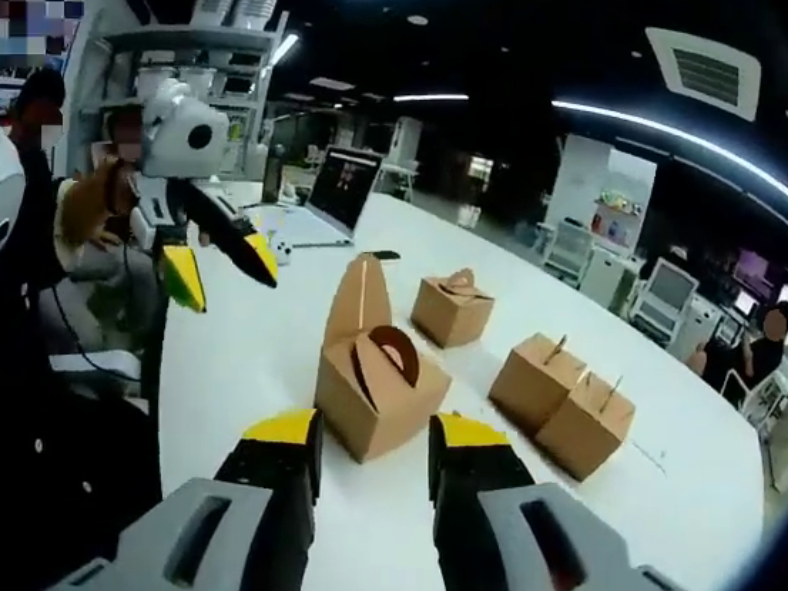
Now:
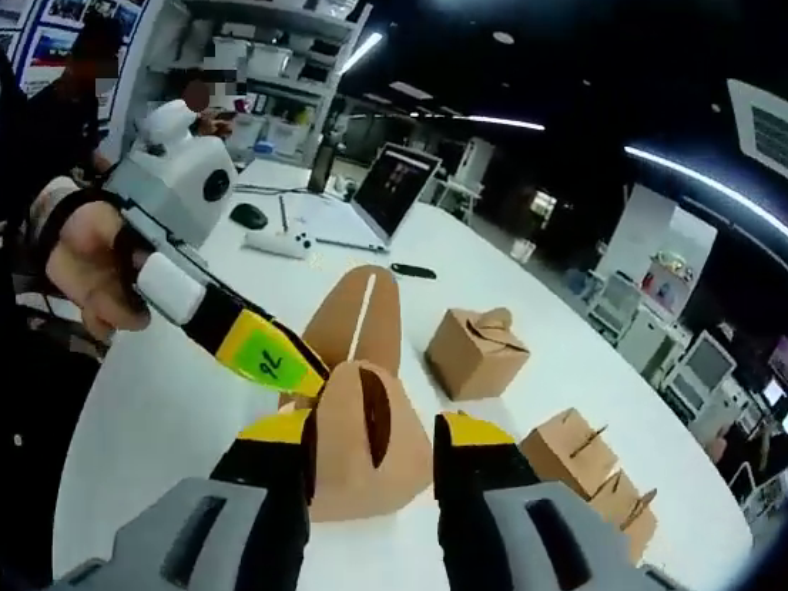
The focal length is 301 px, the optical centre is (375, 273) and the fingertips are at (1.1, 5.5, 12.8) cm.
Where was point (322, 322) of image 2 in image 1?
[340, 304]
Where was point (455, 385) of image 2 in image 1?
[441, 336]
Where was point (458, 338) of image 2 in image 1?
[435, 299]
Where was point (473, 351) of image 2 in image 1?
[450, 306]
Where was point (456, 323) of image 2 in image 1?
[431, 288]
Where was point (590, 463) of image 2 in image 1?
[562, 366]
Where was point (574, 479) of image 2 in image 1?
[551, 377]
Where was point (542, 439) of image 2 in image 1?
[519, 356]
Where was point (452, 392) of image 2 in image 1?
[440, 342]
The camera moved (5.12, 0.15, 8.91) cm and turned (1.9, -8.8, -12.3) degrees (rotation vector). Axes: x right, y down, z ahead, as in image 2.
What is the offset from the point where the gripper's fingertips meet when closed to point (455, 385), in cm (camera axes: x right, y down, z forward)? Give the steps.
Same point in image 1: (441, 336)
Lens distortion: too large to triangulate
Estimated depth ≈ 35.1 cm
Right of the camera ≈ 10.0 cm
Down from the camera ≈ 14.1 cm
From the fingertips = (right, down, depth) − fingertips = (10.0, 14.1, 35.1) − (1.1, 5.5, 12.8) = (8.9, 8.6, 22.3) cm
Would closing now pinch that exact spot? no
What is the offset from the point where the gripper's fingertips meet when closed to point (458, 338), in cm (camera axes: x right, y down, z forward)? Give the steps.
Same point in image 1: (435, 299)
Lens distortion: too large to triangulate
Estimated depth ≈ 36.4 cm
Right of the camera ≈ 10.4 cm
Down from the camera ≈ 8.2 cm
From the fingertips = (right, down, depth) − fingertips = (10.4, 8.2, 36.4) − (1.1, 5.5, 12.8) = (9.3, 2.7, 23.6) cm
Would closing now pinch that exact spot? no
